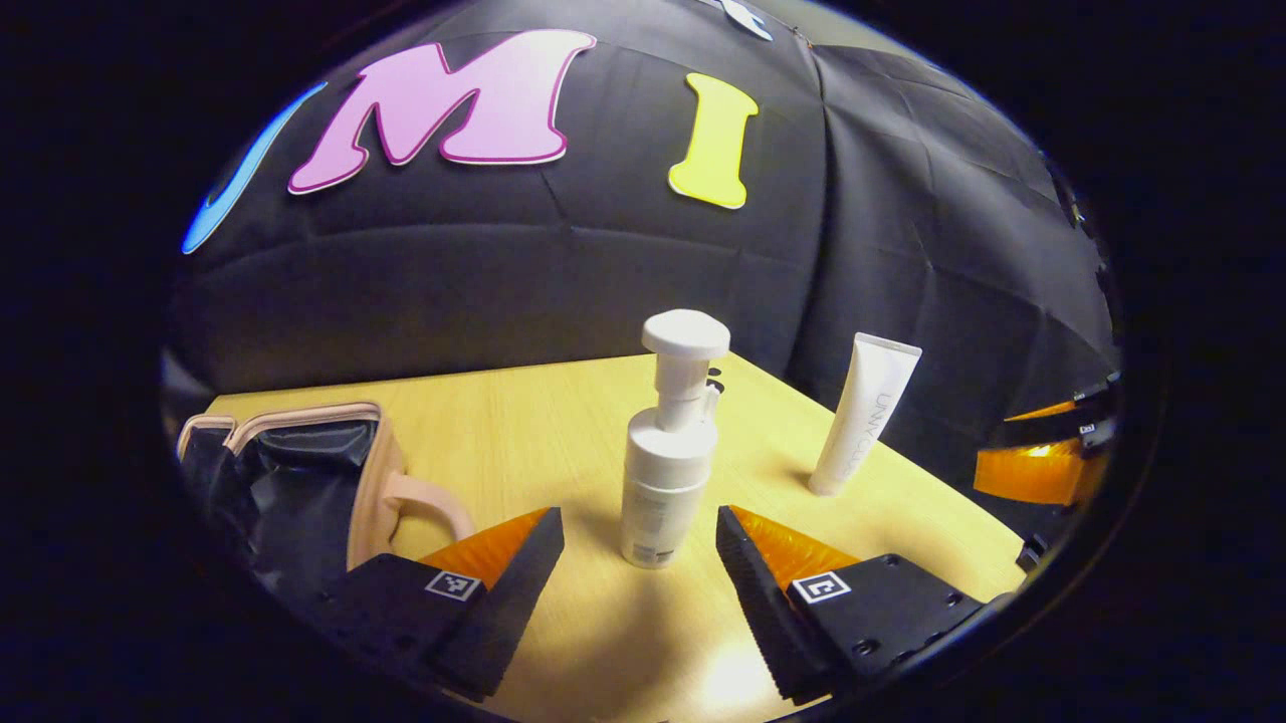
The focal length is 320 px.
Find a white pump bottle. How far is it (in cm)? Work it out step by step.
Location: (671, 447)
Endpoints: (627, 434), (715, 445)
Span in pixels = sqrt((715 - 627)^2 + (445 - 434)^2) = 89 px
Actual span: about 3.8 cm
Depth = focal length * actual span / span in pixels = 320 * 3.8 / 89 = 13.7 cm
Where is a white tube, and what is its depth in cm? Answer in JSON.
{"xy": [864, 413], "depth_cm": 20.4}
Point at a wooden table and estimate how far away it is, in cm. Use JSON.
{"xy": [521, 421], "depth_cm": 34.0}
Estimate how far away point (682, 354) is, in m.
0.107
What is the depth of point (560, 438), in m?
0.320
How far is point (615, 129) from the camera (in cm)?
30.3
